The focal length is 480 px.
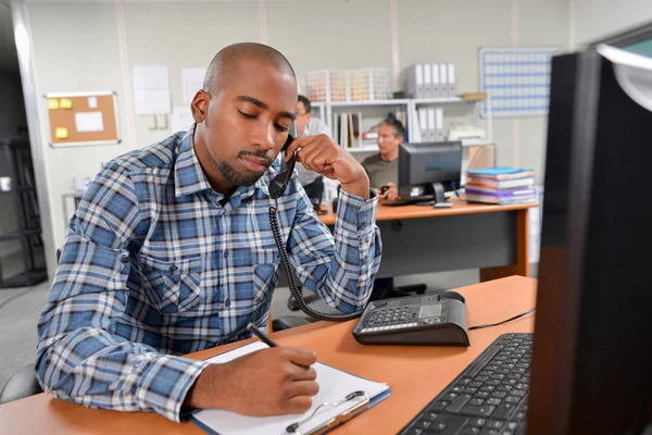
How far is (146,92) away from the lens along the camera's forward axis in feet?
14.6

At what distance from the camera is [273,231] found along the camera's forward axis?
1166mm

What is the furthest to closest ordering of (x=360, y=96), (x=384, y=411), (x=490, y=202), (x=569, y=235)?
(x=360, y=96)
(x=490, y=202)
(x=384, y=411)
(x=569, y=235)

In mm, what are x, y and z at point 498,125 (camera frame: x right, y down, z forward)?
(1822, -971, 5098)

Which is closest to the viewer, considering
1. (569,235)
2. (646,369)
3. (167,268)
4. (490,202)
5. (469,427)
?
(569,235)

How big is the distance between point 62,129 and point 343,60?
8.88 ft

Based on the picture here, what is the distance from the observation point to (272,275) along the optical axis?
117 cm

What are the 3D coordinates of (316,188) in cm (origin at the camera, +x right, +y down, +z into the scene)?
(-6, -20, 338)

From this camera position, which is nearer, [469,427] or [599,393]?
[599,393]

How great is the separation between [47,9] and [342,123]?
2.80 meters

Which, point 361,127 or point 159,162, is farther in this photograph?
point 361,127

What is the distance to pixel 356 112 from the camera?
4754 millimetres

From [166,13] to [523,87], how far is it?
3655 mm

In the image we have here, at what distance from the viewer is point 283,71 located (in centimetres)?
107

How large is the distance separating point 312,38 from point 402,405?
14.8ft

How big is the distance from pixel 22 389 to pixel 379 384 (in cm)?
66

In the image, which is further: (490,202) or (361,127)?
(361,127)

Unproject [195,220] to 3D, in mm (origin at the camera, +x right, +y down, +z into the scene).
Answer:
(-293, 6, 1079)

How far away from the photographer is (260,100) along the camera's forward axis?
3.38 feet

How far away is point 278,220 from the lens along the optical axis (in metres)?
1.21

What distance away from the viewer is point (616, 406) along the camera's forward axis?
1.19ft

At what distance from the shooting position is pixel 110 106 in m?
4.41

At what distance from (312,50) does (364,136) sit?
0.99 m
